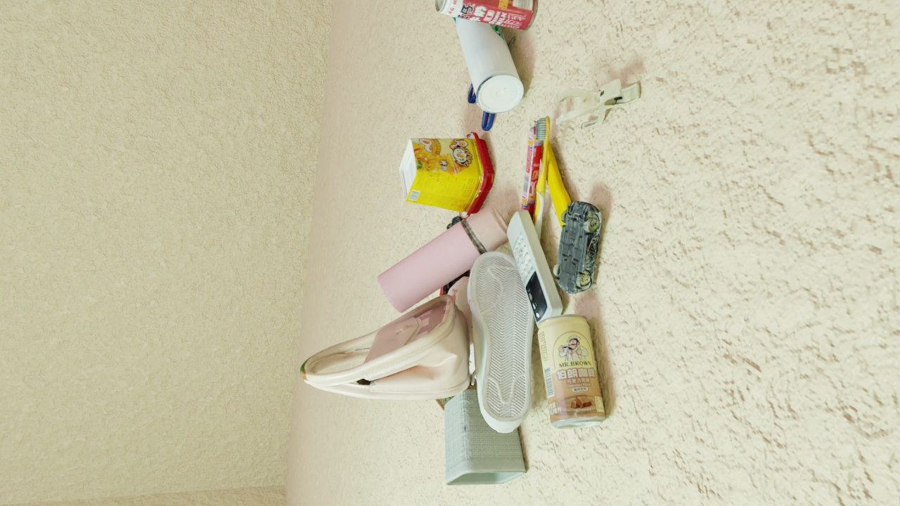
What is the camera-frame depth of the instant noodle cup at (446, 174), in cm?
102.8
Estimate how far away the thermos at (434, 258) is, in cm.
93.3
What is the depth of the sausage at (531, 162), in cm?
83.3
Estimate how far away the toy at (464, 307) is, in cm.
99.5
